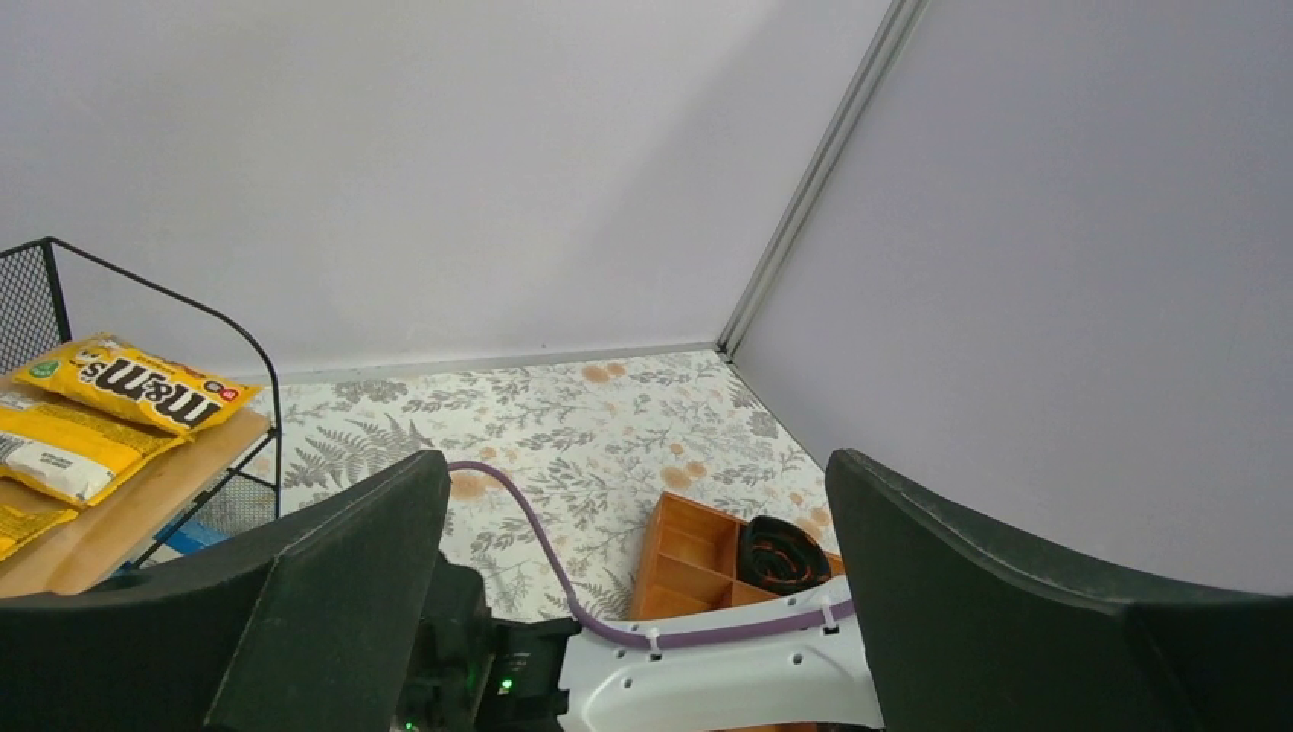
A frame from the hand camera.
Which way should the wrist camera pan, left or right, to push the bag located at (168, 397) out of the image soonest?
right
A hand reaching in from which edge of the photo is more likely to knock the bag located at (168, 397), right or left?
left
